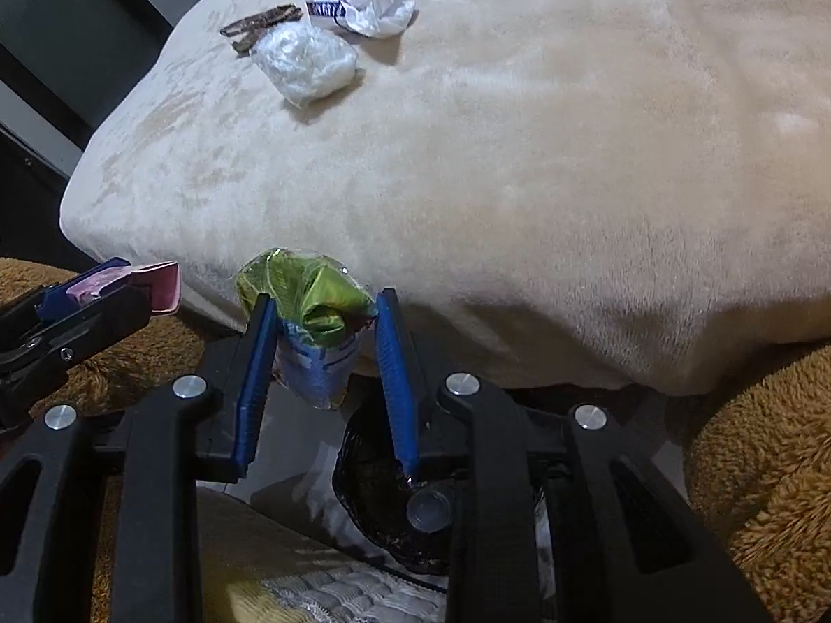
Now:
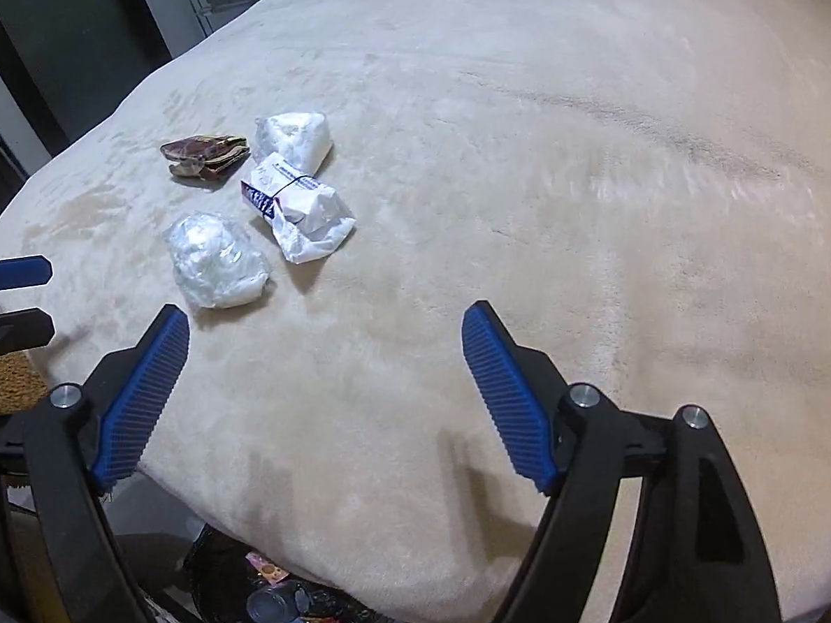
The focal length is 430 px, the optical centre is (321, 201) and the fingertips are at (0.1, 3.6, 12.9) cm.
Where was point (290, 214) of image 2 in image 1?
[359, 3]
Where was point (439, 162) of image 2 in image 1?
out of view
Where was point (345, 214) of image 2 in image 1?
out of view
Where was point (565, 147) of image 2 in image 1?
out of view
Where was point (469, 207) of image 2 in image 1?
out of view
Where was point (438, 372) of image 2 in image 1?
[534, 66]
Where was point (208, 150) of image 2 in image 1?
[266, 15]
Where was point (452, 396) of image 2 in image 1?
[554, 76]
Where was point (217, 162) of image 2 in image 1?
[277, 20]
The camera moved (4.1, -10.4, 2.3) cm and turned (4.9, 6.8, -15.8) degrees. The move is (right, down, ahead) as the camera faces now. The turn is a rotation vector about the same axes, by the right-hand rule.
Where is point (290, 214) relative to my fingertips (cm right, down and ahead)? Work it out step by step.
Same point in image 1: (359, 3)
Lens distortion: too large to triangulate
Depth by eye ≈ 24.1 cm
Right of the camera = (x − centre x) × depth / focal length = (290 − 321) × 24.1 / 430 = -1.7 cm
Down from the camera = (y − centre y) × depth / focal length = (214 − 201) × 24.1 / 430 = 0.7 cm
From the fingertips = (right, down, depth) − fingertips = (-1.7, 0.7, 24.1) − (0.1, 3.6, 12.9) = (-1.8, -2.9, 11.2) cm
Is that point where the fingertips would close? no
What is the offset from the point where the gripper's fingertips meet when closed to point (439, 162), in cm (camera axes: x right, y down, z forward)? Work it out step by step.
Same point in image 1: out of view, so can't triangulate
Depth by eye ≈ 27.8 cm
Right of the camera ≈ 7.9 cm
Down from the camera ≈ -2.6 cm
From the fingertips = (right, down, depth) − fingertips = (7.9, -2.6, 27.8) − (0.1, 3.6, 12.9) = (7.8, -6.2, 14.9) cm
Is that point where the fingertips would close? no
